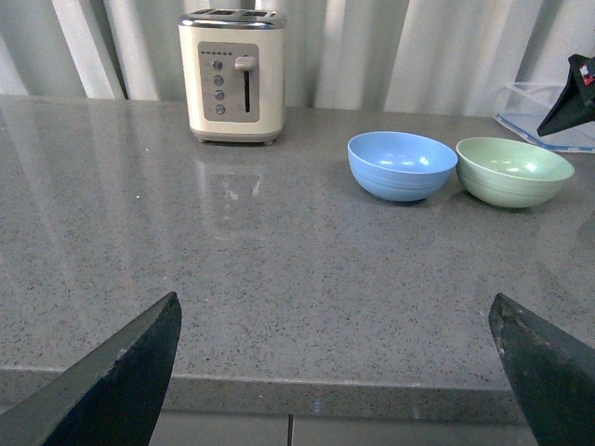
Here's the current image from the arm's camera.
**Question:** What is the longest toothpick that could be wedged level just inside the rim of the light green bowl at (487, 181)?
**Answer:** ~13.0 cm

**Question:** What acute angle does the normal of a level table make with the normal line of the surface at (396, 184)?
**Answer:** ~73 deg

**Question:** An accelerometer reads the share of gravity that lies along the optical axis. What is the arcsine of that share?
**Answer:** ~32 deg

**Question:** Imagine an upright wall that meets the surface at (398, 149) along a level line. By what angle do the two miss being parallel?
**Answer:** ~21 deg

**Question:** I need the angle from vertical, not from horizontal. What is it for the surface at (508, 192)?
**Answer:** ~20 deg

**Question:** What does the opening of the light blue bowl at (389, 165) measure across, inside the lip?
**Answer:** ~12.5 cm

